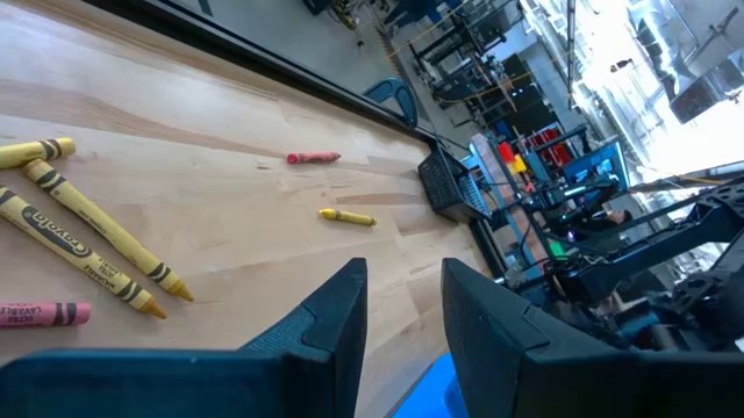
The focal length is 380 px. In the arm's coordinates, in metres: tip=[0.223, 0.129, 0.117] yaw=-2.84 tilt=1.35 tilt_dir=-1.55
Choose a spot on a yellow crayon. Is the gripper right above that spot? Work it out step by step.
Yellow crayon: pixel (40, 172)
Spot straight below the gripper: (154, 401)
Offset right in the picture ≈ -0.093 m
Offset up in the picture ≈ 0.065 m
Picture right, in the arm's axes = (cos(yaw), sin(yaw)) = (cos(-2.84), sin(-2.84)) = (-0.955, -0.297)
Picture up, in the arm's axes = (-sin(yaw), cos(yaw)) = (0.297, -0.955)
Move = offset right × picture right + offset up × picture up = -0.093 × (-0.955, -0.297) + 0.065 × (0.297, -0.955) = (0.108, -0.034) m
New position = tip + move = (0.223, 0.129) + (0.108, -0.034) = (0.331, 0.095) m
Distance to move = √(0.108² + (-0.034)²) = 0.113 m
Lined up (within 0.02 m)? 0.113 ≥ 0.02, so no
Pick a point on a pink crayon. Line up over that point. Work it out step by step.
Pink crayon: pixel (19, 314)
Spot straight below the gripper: (154, 401)
Offset right in the picture ≈ -0.063 m
Offset up in the picture ≈ 0.008 m
Picture right, in the arm's axes = (cos(yaw), sin(yaw)) = (cos(-2.84), sin(-2.84)) = (-0.955, -0.297)
Picture up, in the arm's axes = (-sin(yaw), cos(yaw)) = (0.297, -0.955)
Move = offset right × picture right + offset up × picture up = -0.063 × (-0.955, -0.297) + 0.008 × (0.297, -0.955) = (0.063, 0.011) m
New position = tip + move = (0.223, 0.129) + (0.063, 0.011) = (0.286, 0.140) m
Distance to move = √(0.063² + 0.011²) = 0.064 m
Already lined up (within 0.02 m)? 0.064 ≥ 0.02, so no
